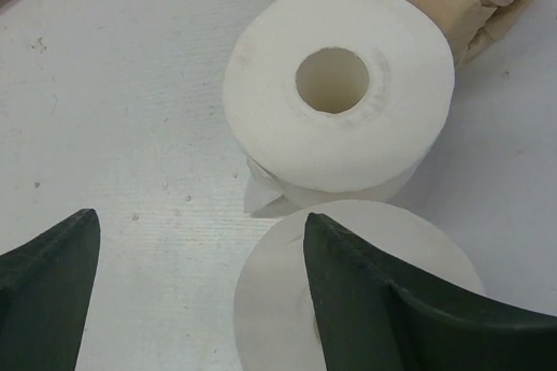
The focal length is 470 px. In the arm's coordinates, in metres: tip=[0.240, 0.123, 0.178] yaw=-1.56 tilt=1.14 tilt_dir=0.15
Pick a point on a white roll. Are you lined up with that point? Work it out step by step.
White roll: at (338, 88)
Where the gripper would land if lowered vertically: (279, 250)
Error right in the picture ≈ 0.046 m
Error up in the picture ≈ 0.079 m
Picture right, in the arm's axes = (cos(yaw), sin(yaw)) = (cos(-1.56), sin(-1.56)) = (0.011, -1.000)
Picture up, in the arm's axes = (-sin(yaw), cos(yaw)) = (1.000, 0.011)
Move = error right · picture right + error up · picture up = 0.046 · (0.011, -1.000) + 0.079 · (1.000, 0.011) = (0.080, -0.045) m
Target = tip + move = (0.240, 0.123) + (0.080, -0.045) = (0.320, 0.078) m
Distance to move = √(0.080² + (-0.045)²) = 0.092 m
Lined up (within 0.02 m)? 0.092 ≥ 0.02, so no
